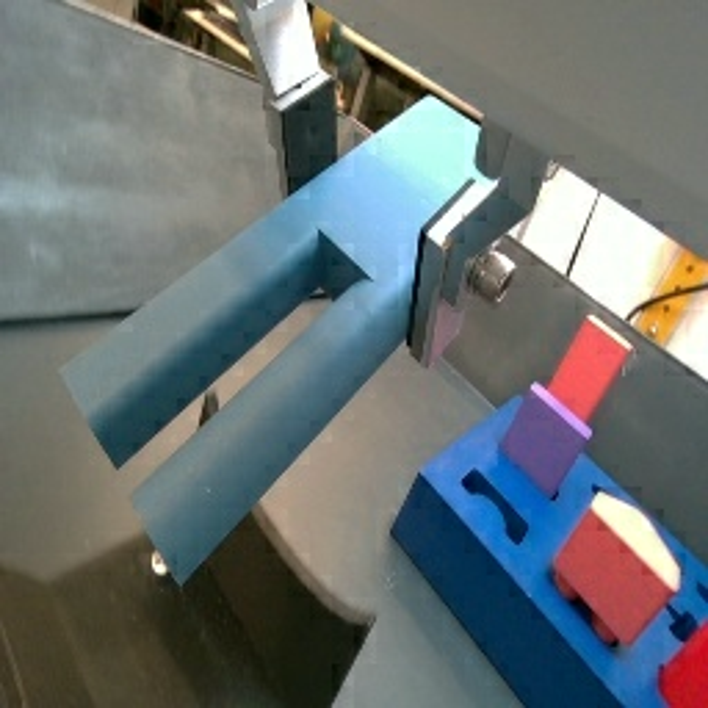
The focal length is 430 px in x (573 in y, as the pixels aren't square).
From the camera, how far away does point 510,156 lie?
0.304 feet

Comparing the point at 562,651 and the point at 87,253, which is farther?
the point at 87,253

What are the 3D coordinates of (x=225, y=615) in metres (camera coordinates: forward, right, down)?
(0.226, -0.063, 0.104)

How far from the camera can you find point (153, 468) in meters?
0.279

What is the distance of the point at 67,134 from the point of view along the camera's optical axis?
0.350 meters

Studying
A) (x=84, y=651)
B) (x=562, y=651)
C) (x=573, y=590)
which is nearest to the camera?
(x=84, y=651)

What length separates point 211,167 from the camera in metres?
0.455

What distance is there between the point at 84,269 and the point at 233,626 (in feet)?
0.823

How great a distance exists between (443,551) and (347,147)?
49.0 centimetres

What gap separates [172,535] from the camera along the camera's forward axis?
89 mm

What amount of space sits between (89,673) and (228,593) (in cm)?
6.7

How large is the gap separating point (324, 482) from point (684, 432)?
0.399m

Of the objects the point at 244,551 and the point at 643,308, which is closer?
the point at 244,551

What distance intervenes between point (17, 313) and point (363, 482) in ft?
0.903

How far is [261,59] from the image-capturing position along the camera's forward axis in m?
0.125

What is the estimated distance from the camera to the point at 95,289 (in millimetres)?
350

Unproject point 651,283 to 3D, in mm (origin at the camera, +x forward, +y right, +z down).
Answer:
(535, 383, -66)

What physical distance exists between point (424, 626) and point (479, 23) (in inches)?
11.03

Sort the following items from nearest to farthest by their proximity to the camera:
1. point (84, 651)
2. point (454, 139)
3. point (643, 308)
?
point (454, 139) → point (84, 651) → point (643, 308)

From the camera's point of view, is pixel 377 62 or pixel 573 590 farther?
pixel 377 62

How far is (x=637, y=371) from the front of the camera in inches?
19.06

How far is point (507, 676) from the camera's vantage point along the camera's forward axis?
280 mm

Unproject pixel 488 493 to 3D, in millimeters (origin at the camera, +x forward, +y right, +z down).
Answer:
(338, 112, 82)
